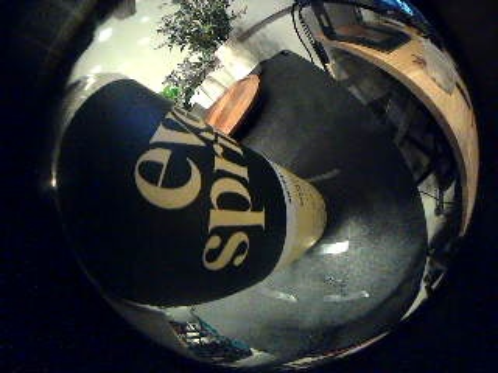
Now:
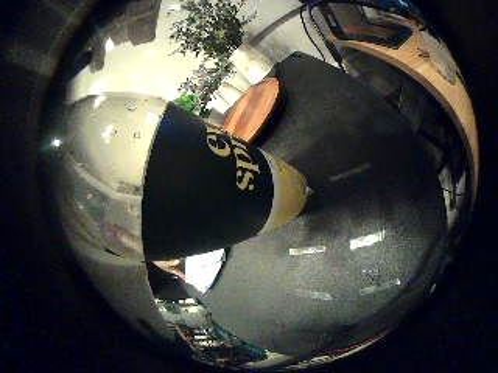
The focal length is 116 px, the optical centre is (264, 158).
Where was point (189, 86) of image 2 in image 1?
[173, 79]
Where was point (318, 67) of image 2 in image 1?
[303, 67]
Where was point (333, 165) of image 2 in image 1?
[308, 168]
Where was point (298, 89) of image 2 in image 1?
[280, 88]
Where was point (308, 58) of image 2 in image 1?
[296, 57]
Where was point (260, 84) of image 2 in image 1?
[242, 82]
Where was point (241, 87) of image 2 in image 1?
[225, 83]
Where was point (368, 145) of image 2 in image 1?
[345, 149]
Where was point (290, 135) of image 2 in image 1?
[267, 135]
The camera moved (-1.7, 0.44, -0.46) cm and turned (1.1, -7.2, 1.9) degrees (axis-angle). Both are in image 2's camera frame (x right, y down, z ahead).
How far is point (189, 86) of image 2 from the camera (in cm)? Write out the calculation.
Same point in image 1: (173, 79)
Lens distortion: too large to triangulate
Depth ≈ 35.7 cm
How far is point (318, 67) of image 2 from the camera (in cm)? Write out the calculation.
Same point in image 1: (303, 67)
Lens distortion: too large to triangulate
Depth ≈ 23.1 cm
